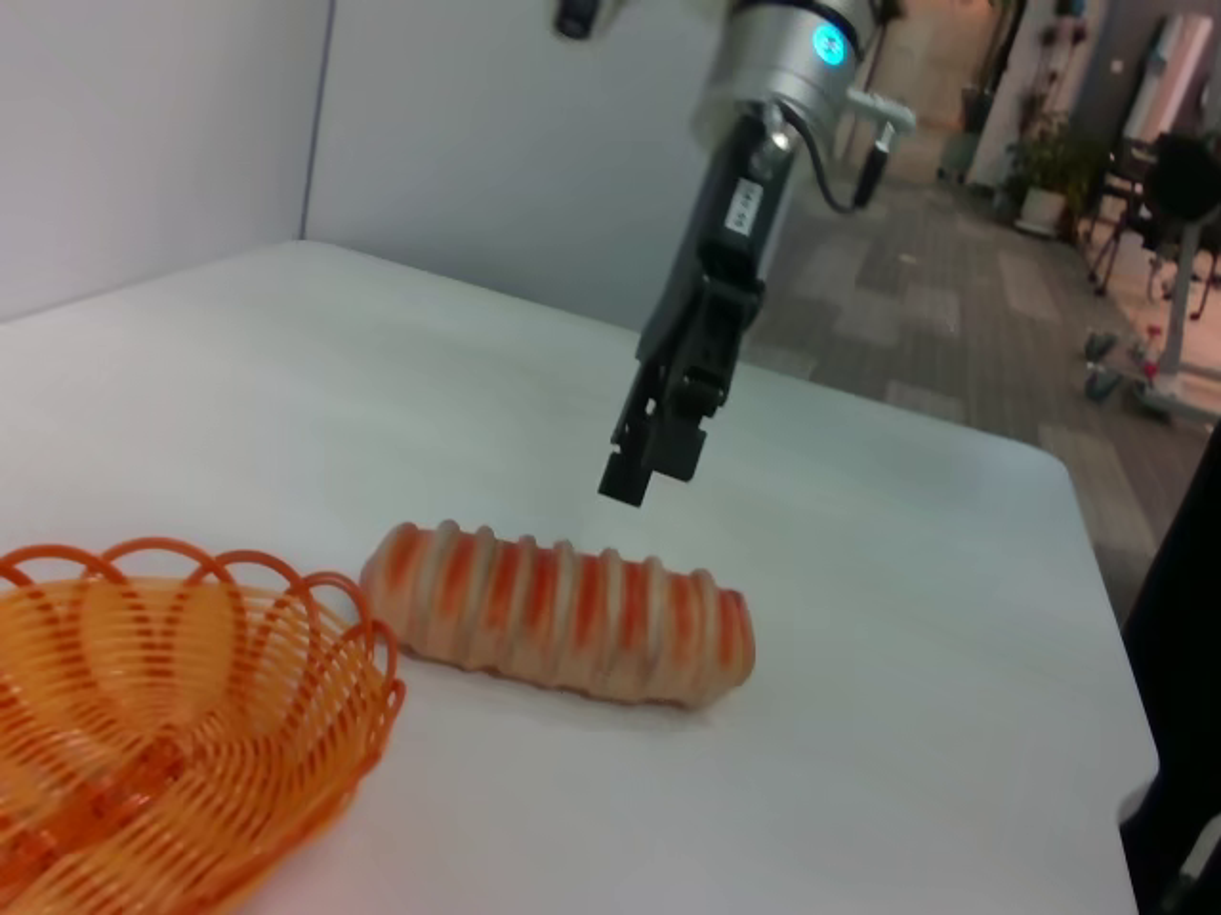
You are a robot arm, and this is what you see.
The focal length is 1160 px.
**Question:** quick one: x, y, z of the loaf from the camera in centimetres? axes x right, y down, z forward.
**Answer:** [0.2, 6.1, 42.4]

